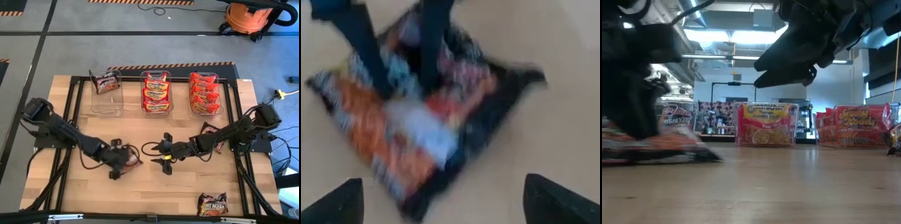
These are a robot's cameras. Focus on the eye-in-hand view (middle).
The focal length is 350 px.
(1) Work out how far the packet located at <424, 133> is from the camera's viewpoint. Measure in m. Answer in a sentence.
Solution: The camera is 0.224 m from the packet located at <424, 133>.
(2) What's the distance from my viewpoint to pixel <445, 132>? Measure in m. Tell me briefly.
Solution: Depth: 0.221 m.
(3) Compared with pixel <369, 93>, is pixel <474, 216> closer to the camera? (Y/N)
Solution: Y
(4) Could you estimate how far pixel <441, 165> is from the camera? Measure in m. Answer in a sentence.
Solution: Pixel <441, 165> sits about 0.212 m away.
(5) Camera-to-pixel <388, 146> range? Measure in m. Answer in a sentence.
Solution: I'd estimate 0.225 m.
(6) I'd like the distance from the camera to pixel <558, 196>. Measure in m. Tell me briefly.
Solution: Maybe 0.093 m.
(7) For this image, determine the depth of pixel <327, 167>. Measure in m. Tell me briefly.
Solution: 0.233 m, roughly.
